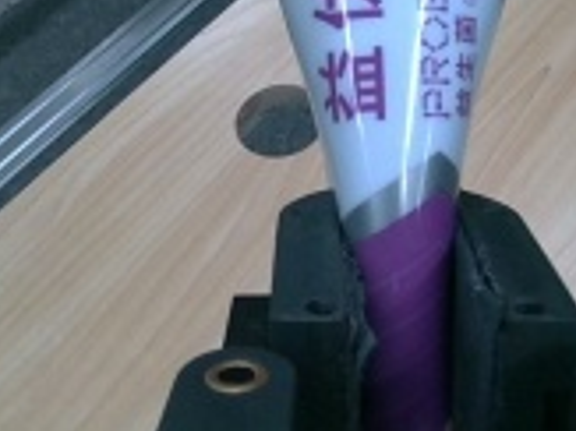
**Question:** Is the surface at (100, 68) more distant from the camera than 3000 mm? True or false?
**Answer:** false

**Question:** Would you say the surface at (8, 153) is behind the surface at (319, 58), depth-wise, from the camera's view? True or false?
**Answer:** true

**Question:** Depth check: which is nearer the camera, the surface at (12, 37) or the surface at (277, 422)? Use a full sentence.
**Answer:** Between the surface at (12, 37) and the surface at (277, 422), the one closer to the camera is the surface at (277, 422).

